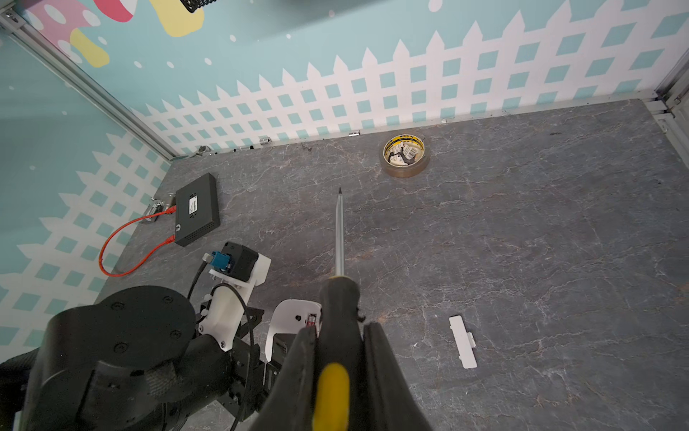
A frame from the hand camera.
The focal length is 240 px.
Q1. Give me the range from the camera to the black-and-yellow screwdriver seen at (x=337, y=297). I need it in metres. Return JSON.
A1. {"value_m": 0.092}

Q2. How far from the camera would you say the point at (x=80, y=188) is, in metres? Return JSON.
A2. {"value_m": 0.593}

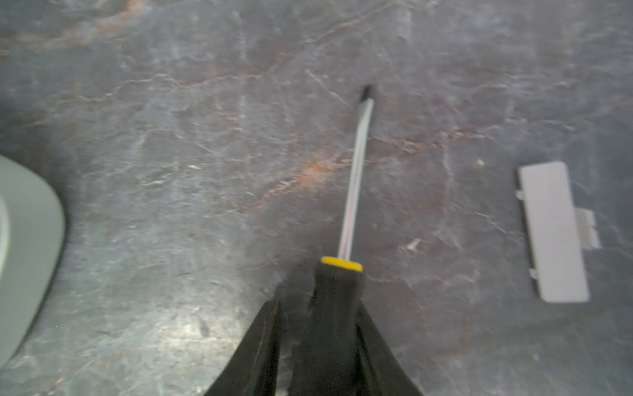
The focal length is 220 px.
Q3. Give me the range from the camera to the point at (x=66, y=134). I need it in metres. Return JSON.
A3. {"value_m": 0.101}

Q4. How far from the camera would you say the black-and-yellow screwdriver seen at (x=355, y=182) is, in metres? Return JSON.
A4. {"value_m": 0.101}

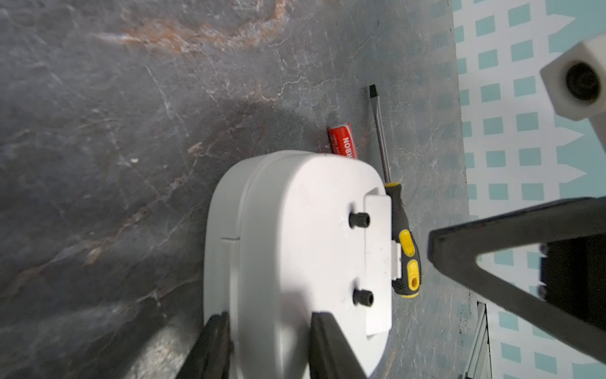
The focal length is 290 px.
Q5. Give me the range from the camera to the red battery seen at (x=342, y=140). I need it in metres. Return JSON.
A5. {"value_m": 0.186}

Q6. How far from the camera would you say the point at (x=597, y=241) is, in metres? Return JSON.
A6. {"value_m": 0.142}

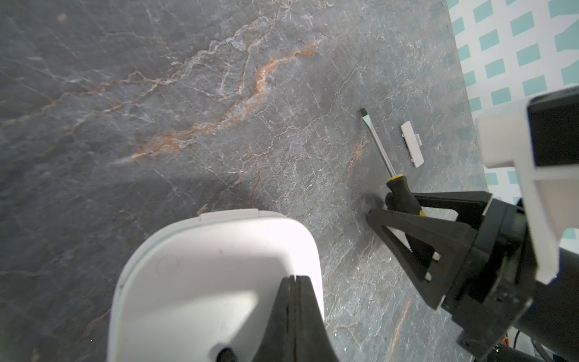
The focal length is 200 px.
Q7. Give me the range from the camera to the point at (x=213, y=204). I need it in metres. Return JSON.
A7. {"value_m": 0.121}

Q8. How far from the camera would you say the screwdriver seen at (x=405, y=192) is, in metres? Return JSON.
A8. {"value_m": 0.202}

